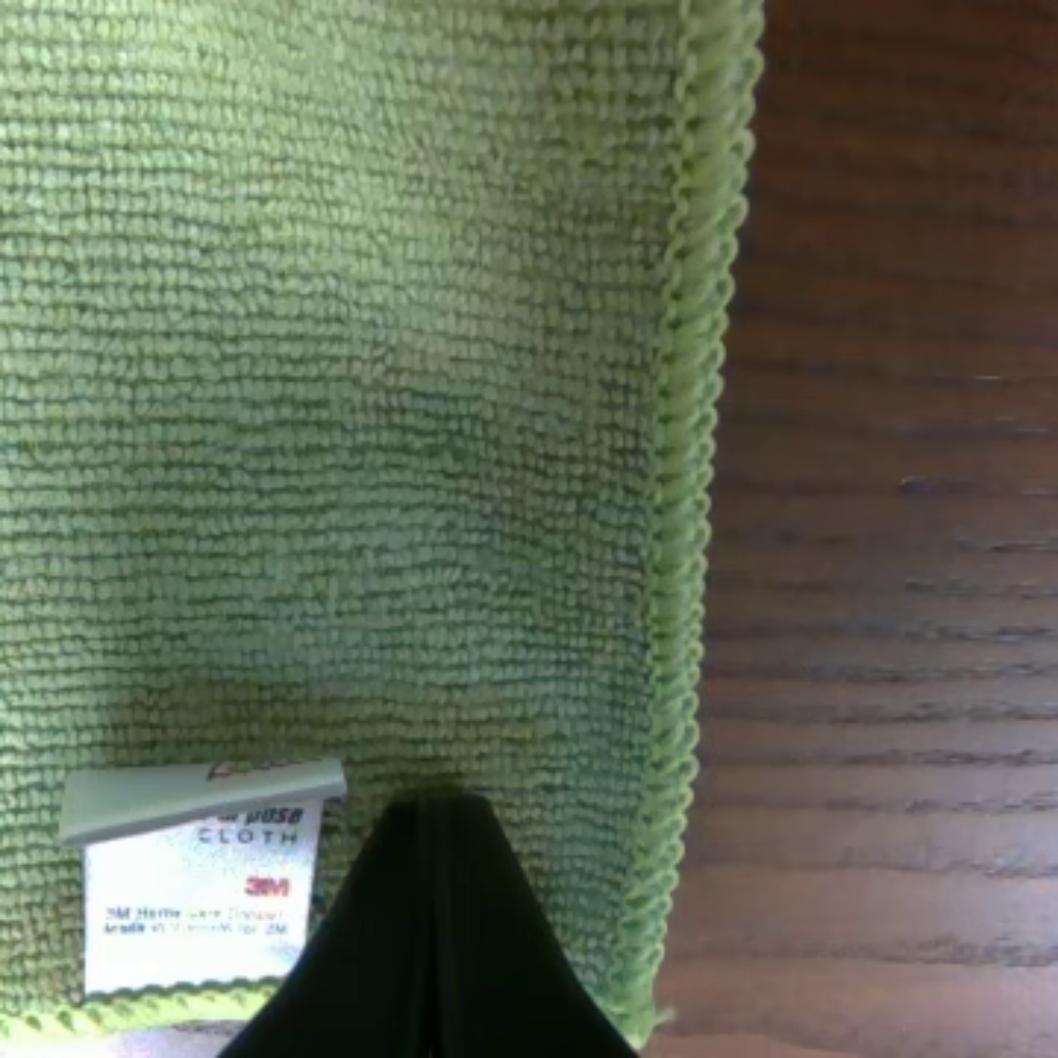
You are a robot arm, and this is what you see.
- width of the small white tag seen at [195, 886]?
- My estimate is 0.8 inches.
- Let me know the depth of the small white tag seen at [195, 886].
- Its depth is about 3.5 inches.
